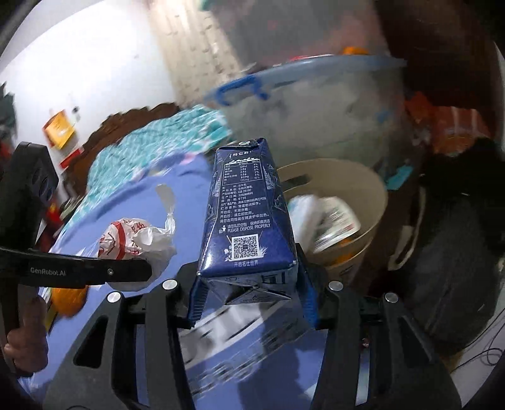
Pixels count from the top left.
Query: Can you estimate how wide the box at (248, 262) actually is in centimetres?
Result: 4.3 cm
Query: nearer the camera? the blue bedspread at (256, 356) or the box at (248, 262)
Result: The box
